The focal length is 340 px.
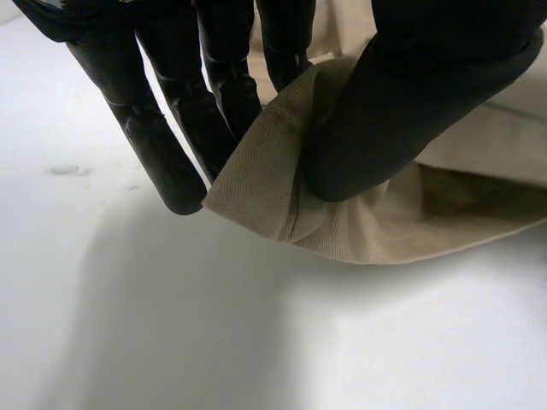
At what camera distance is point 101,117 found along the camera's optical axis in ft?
0.895

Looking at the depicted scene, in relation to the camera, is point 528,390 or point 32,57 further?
point 32,57

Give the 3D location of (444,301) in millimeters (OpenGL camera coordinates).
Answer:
(72, -40, -141)

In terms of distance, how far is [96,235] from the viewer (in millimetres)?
179

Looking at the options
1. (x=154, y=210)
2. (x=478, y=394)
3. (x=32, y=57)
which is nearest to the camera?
(x=478, y=394)

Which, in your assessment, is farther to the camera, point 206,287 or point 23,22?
point 23,22

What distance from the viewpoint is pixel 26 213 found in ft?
0.634

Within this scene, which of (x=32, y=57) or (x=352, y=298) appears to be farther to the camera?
(x=32, y=57)

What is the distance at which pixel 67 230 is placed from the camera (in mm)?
183

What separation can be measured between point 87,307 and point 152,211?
59 millimetres

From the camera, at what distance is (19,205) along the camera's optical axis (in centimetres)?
19.9

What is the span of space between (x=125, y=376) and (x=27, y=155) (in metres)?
0.187

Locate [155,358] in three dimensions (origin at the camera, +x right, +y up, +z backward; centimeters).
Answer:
(-4.8, -6.1, -13.4)

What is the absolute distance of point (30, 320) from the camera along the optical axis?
0.147m

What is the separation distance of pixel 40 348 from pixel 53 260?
0.152ft

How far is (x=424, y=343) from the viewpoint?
0.132 metres

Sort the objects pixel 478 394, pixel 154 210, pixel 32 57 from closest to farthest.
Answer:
pixel 478 394
pixel 154 210
pixel 32 57

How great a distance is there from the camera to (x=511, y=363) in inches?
5.06

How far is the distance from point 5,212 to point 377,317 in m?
0.212

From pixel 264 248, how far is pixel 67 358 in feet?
0.308

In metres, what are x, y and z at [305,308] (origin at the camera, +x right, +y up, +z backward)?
(0.013, -0.043, -0.142)

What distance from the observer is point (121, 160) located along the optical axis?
0.226 metres

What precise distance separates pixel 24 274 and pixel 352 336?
159 mm
